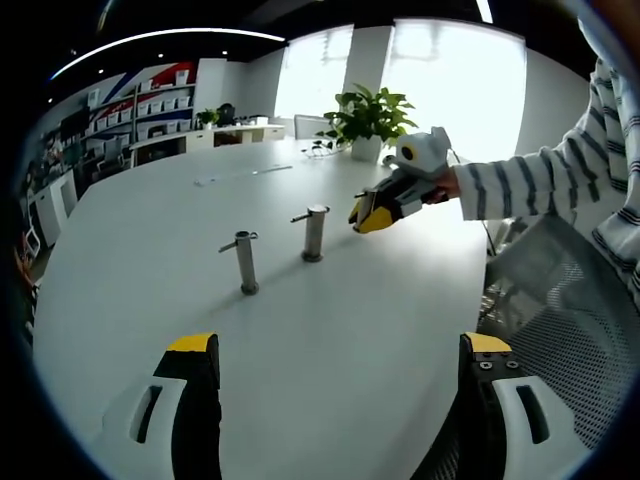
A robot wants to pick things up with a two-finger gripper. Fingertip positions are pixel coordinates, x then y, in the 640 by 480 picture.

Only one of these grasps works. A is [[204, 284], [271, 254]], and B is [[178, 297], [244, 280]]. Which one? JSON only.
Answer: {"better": "A", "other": "slips"}

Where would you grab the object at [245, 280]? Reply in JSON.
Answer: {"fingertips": [[222, 261], [268, 261]]}

